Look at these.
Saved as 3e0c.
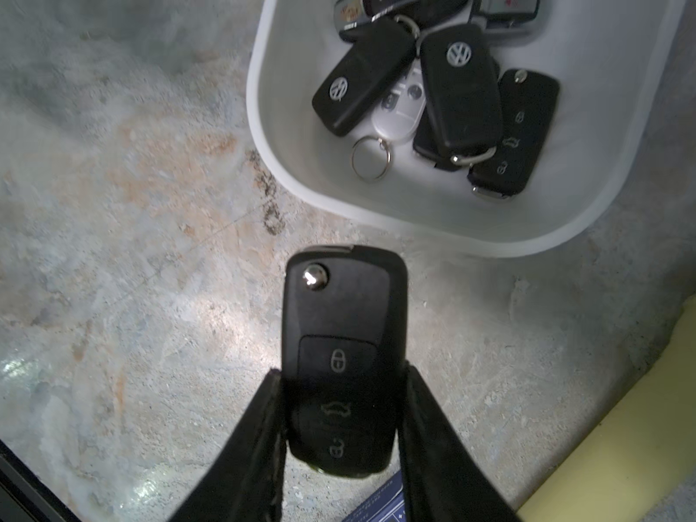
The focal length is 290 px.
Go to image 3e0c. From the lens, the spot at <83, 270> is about 205 millimeters away.
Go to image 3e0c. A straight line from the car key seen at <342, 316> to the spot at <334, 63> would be 176 millimeters long.
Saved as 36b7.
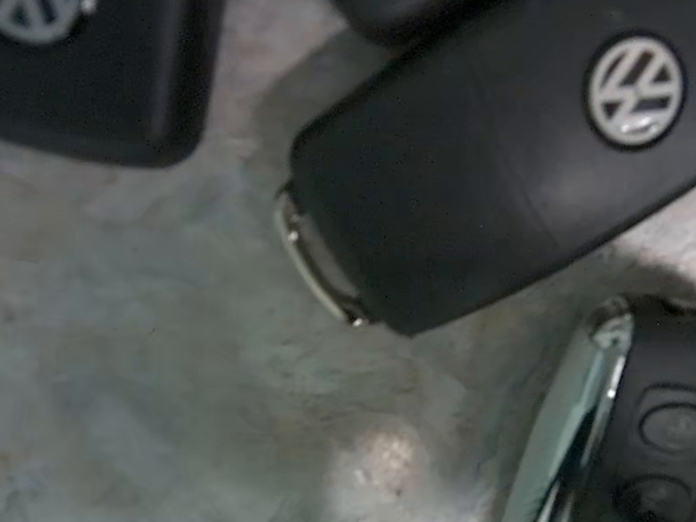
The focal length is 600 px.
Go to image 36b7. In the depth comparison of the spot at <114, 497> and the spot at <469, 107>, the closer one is the spot at <469, 107>.
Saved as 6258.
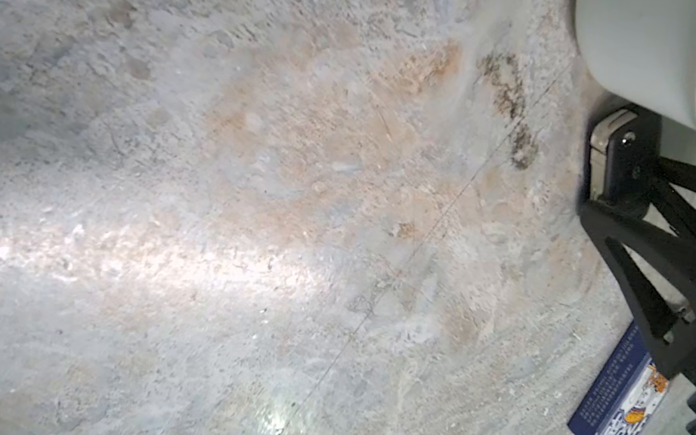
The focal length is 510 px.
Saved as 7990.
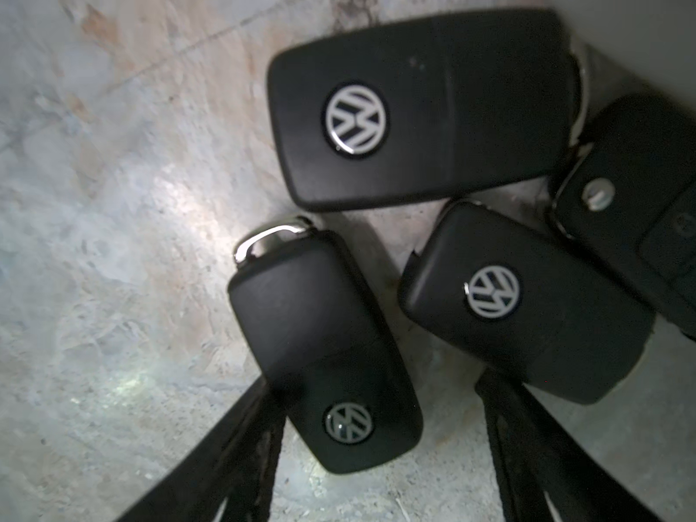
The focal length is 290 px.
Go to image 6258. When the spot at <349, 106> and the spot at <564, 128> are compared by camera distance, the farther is the spot at <564, 128>.
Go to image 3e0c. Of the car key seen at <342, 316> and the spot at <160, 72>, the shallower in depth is the car key seen at <342, 316>.
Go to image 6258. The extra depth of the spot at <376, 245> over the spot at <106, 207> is 51 millimeters.
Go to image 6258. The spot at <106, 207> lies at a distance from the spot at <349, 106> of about 78 millimeters.
